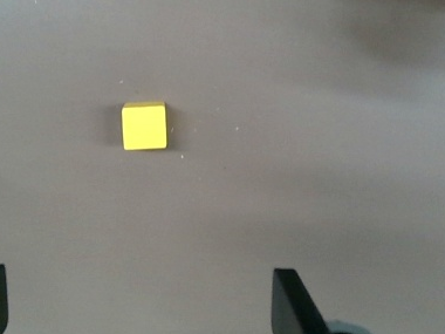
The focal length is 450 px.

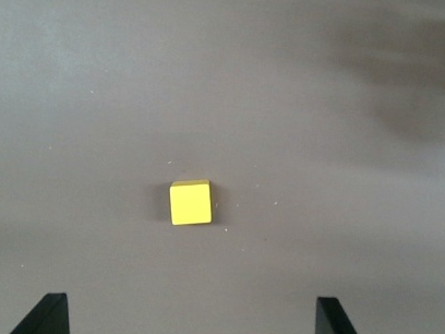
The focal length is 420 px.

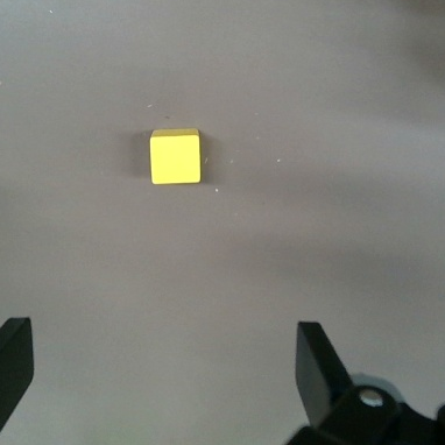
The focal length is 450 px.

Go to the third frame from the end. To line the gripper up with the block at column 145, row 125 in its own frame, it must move 0.5 centimeters up.
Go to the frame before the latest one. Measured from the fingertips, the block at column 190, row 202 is 36.9 centimeters away.
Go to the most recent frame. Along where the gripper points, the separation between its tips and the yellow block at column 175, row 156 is 29.9 centimeters.
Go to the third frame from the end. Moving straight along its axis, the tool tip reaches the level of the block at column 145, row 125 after 36.0 centimeters.
